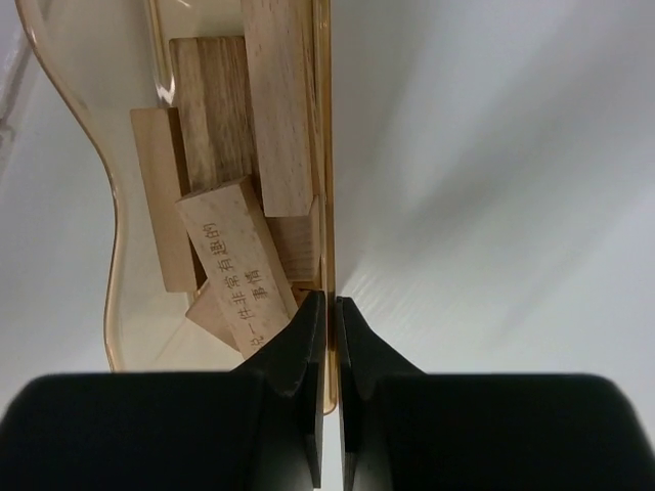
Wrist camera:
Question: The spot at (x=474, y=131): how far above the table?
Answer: Its height is 0.0 centimetres.

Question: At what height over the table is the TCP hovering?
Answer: The tips are 4.4 centimetres up.

